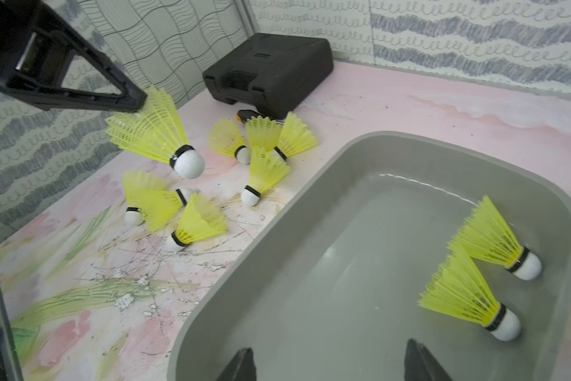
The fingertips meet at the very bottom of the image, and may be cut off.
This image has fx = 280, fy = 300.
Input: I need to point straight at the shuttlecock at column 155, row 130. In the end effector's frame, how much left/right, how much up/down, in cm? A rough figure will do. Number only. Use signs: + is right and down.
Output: [-16, -3]
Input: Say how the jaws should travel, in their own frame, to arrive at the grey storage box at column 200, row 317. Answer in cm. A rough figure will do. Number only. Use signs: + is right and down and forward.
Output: [-12, 12, 13]
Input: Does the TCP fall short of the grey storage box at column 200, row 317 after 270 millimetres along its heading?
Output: No
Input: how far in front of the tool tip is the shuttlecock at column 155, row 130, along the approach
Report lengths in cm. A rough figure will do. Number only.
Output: 19
